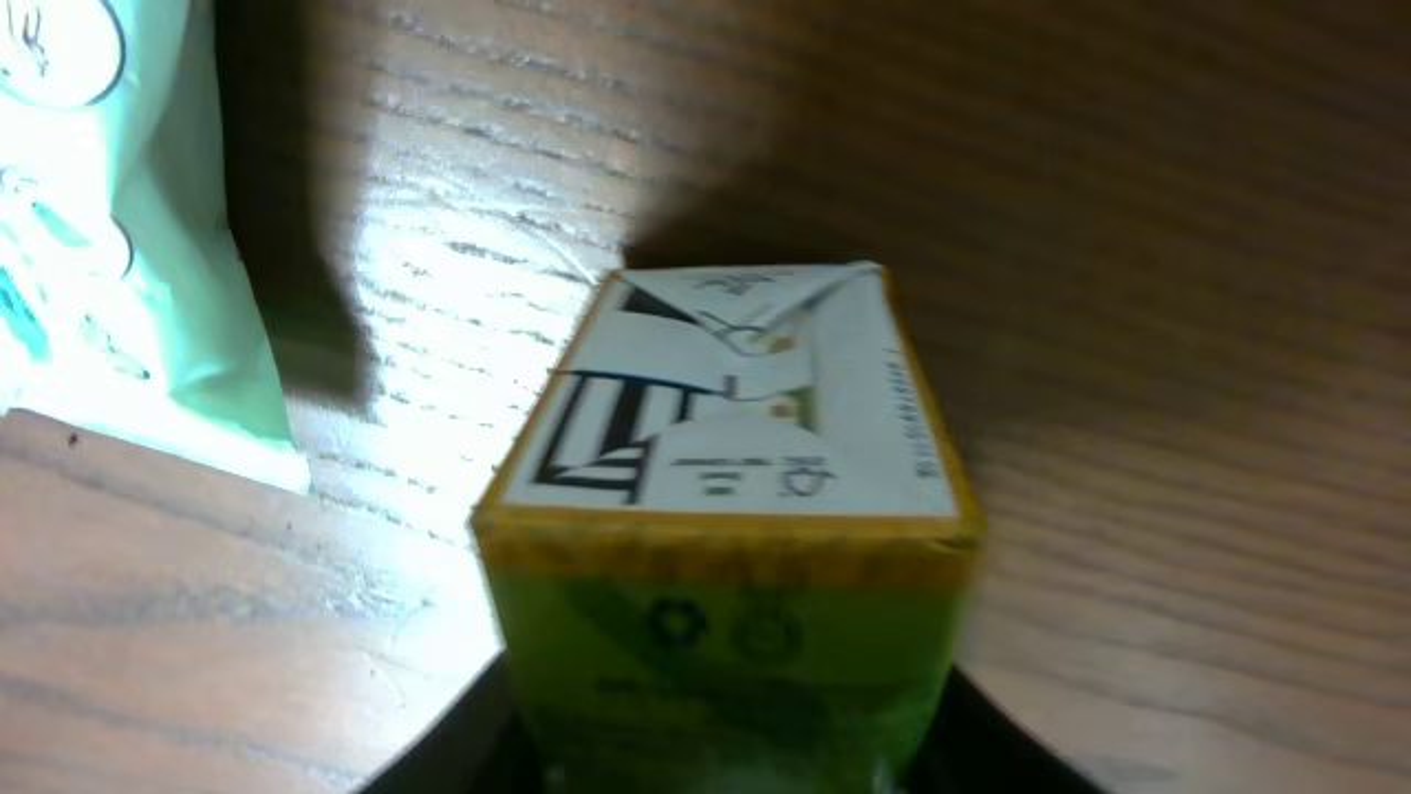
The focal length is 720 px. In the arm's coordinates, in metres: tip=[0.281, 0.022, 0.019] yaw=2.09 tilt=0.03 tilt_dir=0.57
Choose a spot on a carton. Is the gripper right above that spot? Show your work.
Carton: at (728, 521)
Spot straight below the gripper: (699, 514)
Offset right in the picture ≈ 0.003 m
Offset up in the picture ≈ 0.042 m
Picture right, in the arm's axes = (cos(yaw), sin(yaw)) = (cos(2.09), sin(2.09)) = (-0.496, 0.868)
Picture up, in the arm's axes = (-sin(yaw), cos(yaw)) = (-0.868, -0.496)
Move = offset right × picture right + offset up × picture up = 0.003 × (-0.496, 0.868) + 0.042 × (-0.868, -0.496) = (-0.038, -0.018) m
Goal = tip + move = (0.281, 0.022) + (-0.038, -0.018) = (0.243, 0.004) m
Distance to move = √((-0.038)² + (-0.018)²) = 0.042 m
Lined up (within 0.02 m)? 0.042 ≥ 0.02, so no
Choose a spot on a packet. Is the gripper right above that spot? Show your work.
Packet: at (135, 342)
Spot straight below the gripper: (699, 514)
Offset right in the picture ≈ -0.064 m
Offset up in the picture ≈ 0.043 m
Picture right, in the arm's axes = (cos(yaw), sin(yaw)) = (cos(2.09), sin(2.09)) = (-0.496, 0.868)
Picture up, in the arm's axes = (-sin(yaw), cos(yaw)) = (-0.868, -0.496)
Move = offset right × picture right + offset up × picture up = -0.064 × (-0.496, 0.868) + 0.043 × (-0.868, -0.496) = (-0.006, -0.077) m
Goal = tip + move = (0.281, 0.022) + (-0.006, -0.077) = (0.275, -0.055) m
Distance to move = √((-0.006)² + (-0.077)²) = 0.077 m
Lined up (within 0.02 m)? 0.077 ≥ 0.02, so no
